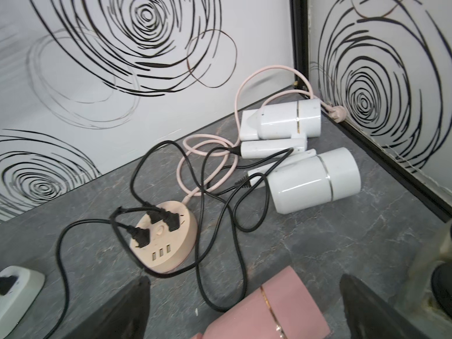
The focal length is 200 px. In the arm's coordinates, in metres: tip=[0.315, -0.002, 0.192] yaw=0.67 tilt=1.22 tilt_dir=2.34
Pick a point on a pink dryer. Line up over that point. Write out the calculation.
Pink dryer: pixel (268, 314)
Where the gripper would land: (278, 323)
Gap right in the picture: about -0.009 m
Gap up in the picture: about 0.007 m
Picture right, in the arm's axes = (cos(yaw), sin(yaw)) = (cos(0.67), sin(0.67)) = (0.784, 0.621)
Picture up, in the arm's axes = (-sin(yaw), cos(yaw)) = (-0.621, 0.784)
Move = gap right * picture right + gap up * picture up = -0.009 * (0.784, 0.621) + 0.007 * (-0.621, 0.784) = (-0.011, 0.000) m
Goal = tip + move = (0.315, -0.002) + (-0.011, 0.000) = (0.304, -0.002) m
Distance to move = sqrt((-0.011)^2 + 0.000^2) = 0.011 m
Lined up already (within 0.02 m)? 0.011 < 0.02, so yes
